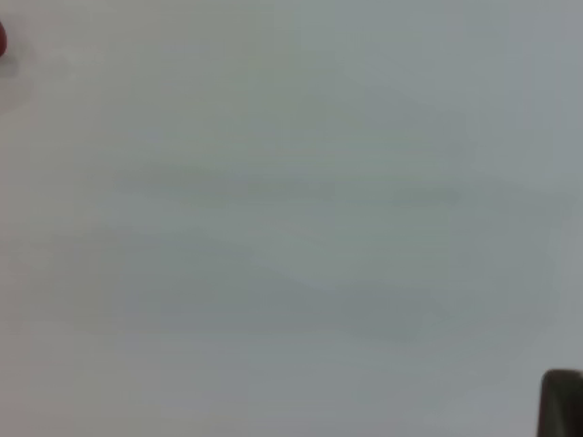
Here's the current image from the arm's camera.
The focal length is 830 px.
does the point at (52, 189) sit further than 30 cm away from the lens
Yes or no?

yes

Could you work out the distance between the point at (457, 221) and the point at (179, 281)? Use cm. Number only.

17.6

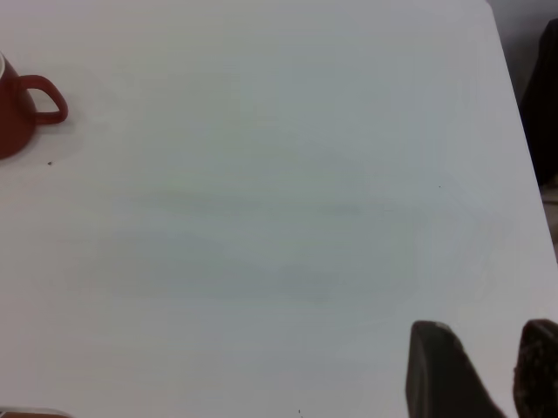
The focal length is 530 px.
does the point at (154, 79) sit further than 100 cm away from the lens
Yes or no?

no

Could you work out the distance between the point at (492, 141) and the point at (469, 184)? Use cm. Number only.

6.7

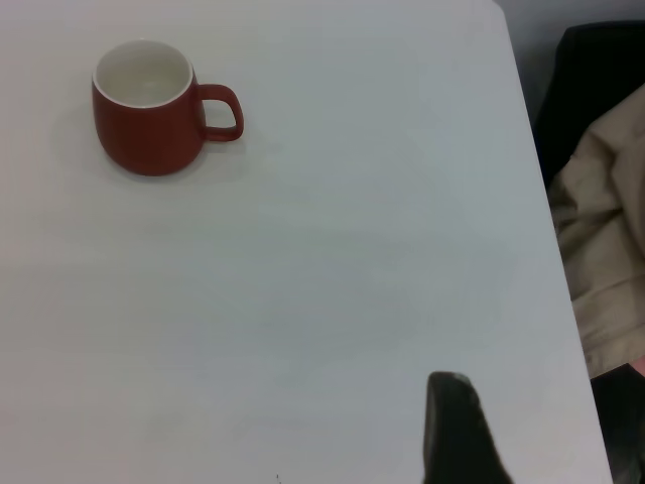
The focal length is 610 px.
does the point at (111, 37) sit further than 50 cm away from the lens
Yes or no?

yes

Could you work out the distance between the point at (437, 440) and the point at (449, 350)? Use cm. Number only.

41.2

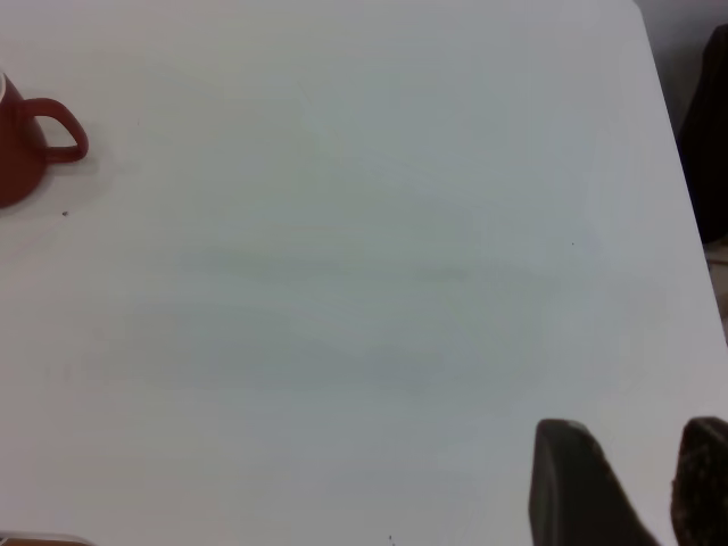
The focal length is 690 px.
does the point at (510, 184) sit further than 26 cm away from the lens
Yes or no?

yes

Could you work out the distance between the point at (46, 386) and the point at (431, 306)? Use cm. Number only.

27.5

